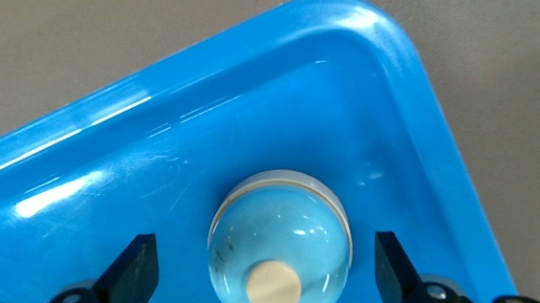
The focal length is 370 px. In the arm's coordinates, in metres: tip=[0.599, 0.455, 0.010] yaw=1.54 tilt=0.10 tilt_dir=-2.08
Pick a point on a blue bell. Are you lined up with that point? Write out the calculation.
Blue bell: pixel (280, 242)
Spot straight below the gripper: (265, 239)
Offset right in the image ≈ 0.010 m
Offset up in the image ≈ 0.010 m
Image right, in the arm's axes = (cos(yaw), sin(yaw)) = (cos(1.54), sin(1.54)) = (0.031, 1.000)
Image up, in the arm's axes = (-sin(yaw), cos(yaw)) = (-1.000, 0.031)
Move = offset right * image right + offset up * image up = 0.010 * (0.031, 1.000) + 0.010 * (-1.000, 0.031) = (-0.010, 0.010) m
Goal = tip + move = (0.599, 0.455) + (-0.010, 0.010) = (0.589, 0.465) m
Length of the move = sqrt((-0.010)^2 + 0.010^2) = 0.014 m
Lined up (within 0.02 m)? 0.014 < 0.02, so yes
